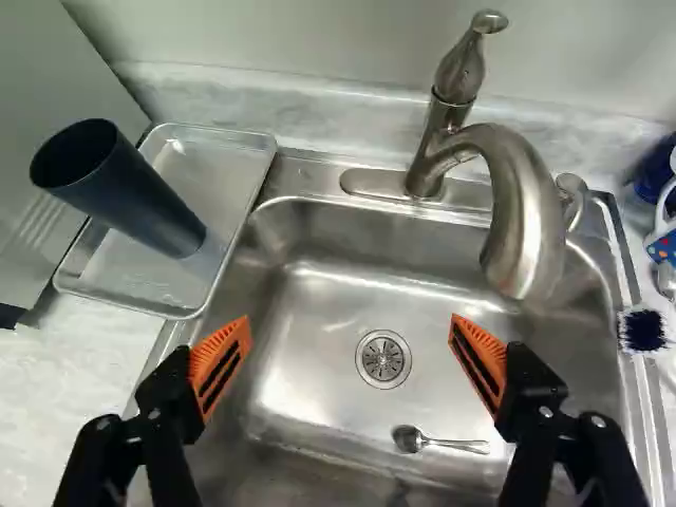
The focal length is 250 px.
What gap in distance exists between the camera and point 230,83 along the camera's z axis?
15.41 inches

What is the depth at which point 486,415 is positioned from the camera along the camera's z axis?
464 mm

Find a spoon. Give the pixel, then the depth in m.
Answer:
[438,440], 0.452 m

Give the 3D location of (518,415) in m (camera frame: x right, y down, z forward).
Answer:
(0.075, 0.067, 0.110)

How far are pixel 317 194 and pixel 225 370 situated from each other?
0.319 metres

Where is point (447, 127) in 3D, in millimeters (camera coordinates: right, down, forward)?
(110, -152, 280)

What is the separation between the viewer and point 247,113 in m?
0.427

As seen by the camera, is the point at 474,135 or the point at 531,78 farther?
the point at 531,78

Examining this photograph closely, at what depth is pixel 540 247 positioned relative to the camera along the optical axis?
159 millimetres

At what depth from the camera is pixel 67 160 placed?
0.816 ft

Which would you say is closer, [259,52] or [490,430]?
[259,52]

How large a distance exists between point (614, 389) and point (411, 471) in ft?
1.052

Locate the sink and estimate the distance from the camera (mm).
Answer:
[317,300], 552 mm

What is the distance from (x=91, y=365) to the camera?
314mm

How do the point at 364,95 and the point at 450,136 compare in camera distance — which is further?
the point at 364,95

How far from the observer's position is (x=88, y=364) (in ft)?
1.032

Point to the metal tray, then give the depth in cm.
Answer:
[206,147], 45.9 cm

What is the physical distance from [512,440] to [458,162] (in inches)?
9.58

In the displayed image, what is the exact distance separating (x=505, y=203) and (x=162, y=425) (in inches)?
8.57

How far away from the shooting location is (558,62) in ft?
1.007

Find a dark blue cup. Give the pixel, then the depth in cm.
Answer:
(132, 190), 25.5 cm
